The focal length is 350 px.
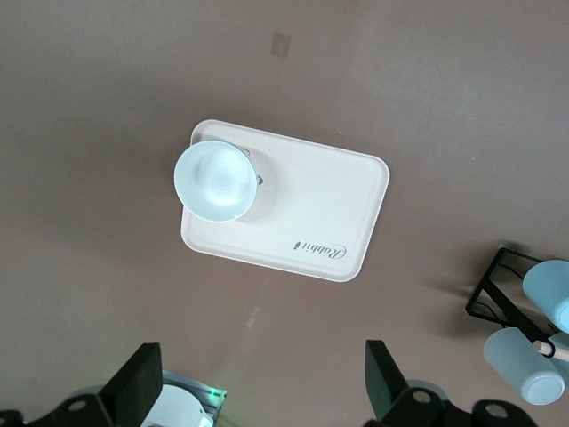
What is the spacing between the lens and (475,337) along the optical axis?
0.626 m

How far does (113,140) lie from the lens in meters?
0.537

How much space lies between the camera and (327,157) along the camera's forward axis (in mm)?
527

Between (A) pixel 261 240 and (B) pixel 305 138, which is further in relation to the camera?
(A) pixel 261 240

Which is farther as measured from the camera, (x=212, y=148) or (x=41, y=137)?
(x=41, y=137)

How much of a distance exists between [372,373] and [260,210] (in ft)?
1.442

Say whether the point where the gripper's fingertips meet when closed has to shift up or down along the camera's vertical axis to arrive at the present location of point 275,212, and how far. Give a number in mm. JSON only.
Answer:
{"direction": "up", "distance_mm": 71}

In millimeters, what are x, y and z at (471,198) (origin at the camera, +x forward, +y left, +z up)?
(538, -289, 29)

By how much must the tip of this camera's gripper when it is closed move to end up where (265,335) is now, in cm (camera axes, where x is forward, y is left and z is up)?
(48.5, 3.1, -16.1)

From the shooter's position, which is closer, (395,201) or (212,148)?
(212,148)

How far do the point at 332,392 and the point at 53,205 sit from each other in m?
0.625

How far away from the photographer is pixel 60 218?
58.9cm

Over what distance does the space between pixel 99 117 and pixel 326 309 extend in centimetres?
49.1

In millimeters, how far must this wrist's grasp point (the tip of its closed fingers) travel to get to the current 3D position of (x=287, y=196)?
399

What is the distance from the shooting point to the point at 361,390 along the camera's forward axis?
683 millimetres

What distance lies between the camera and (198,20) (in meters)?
0.473

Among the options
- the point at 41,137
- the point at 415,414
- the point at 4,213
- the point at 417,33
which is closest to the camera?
the point at 415,414

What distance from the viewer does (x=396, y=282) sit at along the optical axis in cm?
59.6

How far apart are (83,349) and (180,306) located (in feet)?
0.785

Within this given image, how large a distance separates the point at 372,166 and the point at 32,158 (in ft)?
1.789

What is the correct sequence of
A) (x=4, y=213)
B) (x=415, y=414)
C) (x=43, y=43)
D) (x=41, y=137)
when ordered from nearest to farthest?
(x=415, y=414) → (x=43, y=43) → (x=41, y=137) → (x=4, y=213)

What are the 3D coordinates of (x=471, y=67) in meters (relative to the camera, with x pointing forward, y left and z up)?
(0.474, -0.256, 0.209)

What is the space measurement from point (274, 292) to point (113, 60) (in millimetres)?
444

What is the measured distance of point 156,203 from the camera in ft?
1.869

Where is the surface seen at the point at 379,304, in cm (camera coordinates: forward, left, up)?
(61.3, -16.4, -15.6)

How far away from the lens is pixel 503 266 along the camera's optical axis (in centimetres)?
56.7

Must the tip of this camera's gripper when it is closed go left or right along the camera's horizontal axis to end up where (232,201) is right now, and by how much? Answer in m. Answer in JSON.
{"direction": "left", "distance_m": 0.075}
